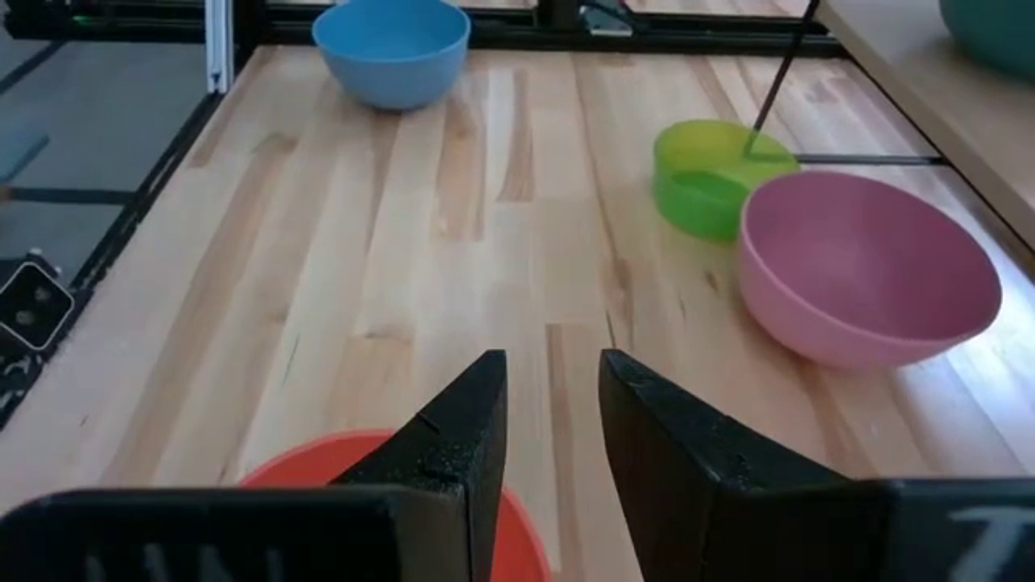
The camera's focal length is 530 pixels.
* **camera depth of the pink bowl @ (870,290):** 0.372 meters
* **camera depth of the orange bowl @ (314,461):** 0.227 meters
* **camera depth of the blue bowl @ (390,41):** 0.558 meters
